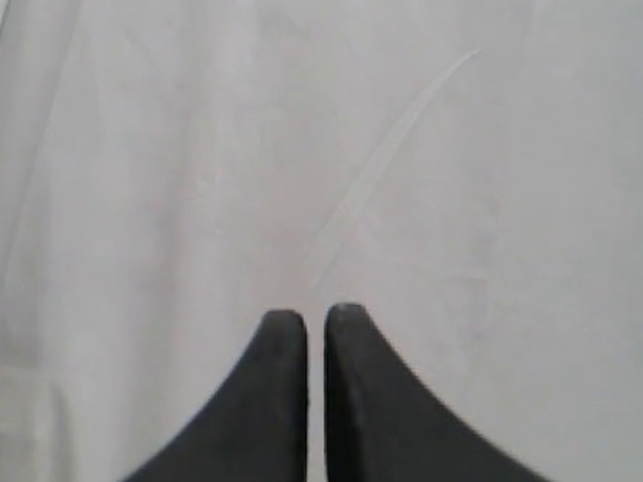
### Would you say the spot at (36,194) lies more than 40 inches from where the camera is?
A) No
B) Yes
A)

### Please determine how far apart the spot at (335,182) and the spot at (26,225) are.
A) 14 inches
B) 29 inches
A)

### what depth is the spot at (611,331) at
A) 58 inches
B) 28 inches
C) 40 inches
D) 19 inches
B)

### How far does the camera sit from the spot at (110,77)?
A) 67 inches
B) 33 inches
B)

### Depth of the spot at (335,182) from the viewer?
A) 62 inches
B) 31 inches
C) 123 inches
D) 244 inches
B)

